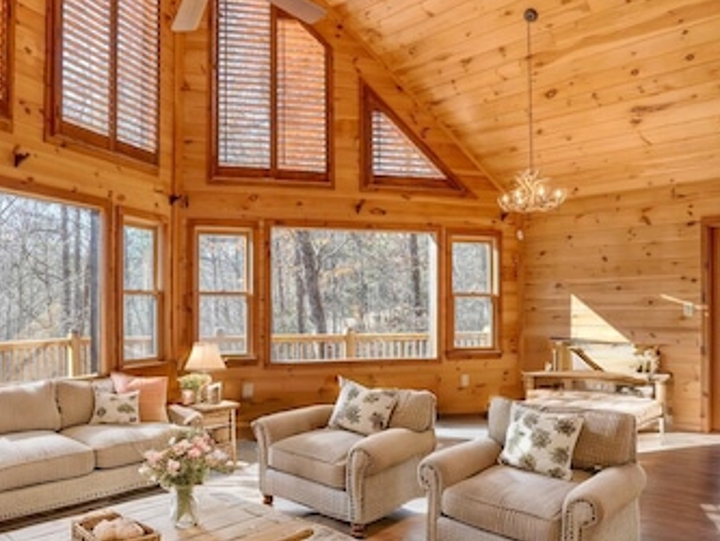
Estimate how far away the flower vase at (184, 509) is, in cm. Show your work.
Edge pixels: (181, 484), (186, 529)
True size ≈ 20.2 cm
Size in pixels = sqrt((186 - 181)^2 + (529 - 484)^2) = 45 px
Focal length ≈ 600 px
Depth = focal length * true size / size in pixels = 600 * 20.2 / 45 = 269.3 cm
